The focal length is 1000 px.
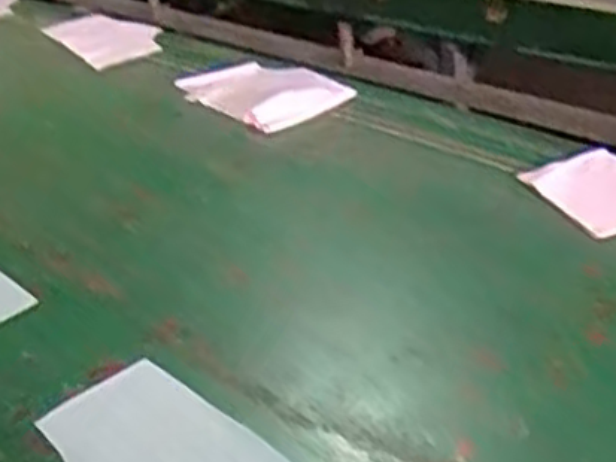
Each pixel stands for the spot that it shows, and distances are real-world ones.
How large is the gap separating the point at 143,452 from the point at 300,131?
66.7 cm

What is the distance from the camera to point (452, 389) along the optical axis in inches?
33.94

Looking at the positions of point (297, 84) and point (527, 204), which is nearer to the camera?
point (527, 204)

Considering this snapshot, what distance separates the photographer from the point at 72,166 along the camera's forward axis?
4.064 ft

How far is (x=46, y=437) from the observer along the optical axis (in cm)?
87.9

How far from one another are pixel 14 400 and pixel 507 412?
1.462 ft

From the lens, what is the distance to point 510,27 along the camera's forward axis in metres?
1.965

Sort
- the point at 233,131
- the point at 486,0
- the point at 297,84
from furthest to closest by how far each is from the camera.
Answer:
the point at 486,0 > the point at 297,84 > the point at 233,131

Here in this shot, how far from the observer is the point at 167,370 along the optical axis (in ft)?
3.061

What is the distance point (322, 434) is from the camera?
828 millimetres

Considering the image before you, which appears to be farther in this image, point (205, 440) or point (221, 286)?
point (221, 286)

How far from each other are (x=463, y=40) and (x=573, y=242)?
118.2 centimetres

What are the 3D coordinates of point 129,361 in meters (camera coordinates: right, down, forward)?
(-0.168, 0.123, 0.943)

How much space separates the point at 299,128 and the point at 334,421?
0.667 meters

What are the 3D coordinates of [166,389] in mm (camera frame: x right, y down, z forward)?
(-127, 143, 900)

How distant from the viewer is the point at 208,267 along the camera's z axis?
1.006 metres

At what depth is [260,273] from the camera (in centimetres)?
99.5

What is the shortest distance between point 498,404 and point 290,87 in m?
0.838

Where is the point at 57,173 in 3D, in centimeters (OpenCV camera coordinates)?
(-30.6, -7.0, 122.4)

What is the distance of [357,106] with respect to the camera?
58.27 inches

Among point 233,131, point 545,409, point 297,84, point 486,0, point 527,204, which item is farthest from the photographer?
point 486,0

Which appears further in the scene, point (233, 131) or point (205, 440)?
point (233, 131)

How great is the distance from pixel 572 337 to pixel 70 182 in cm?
62.9
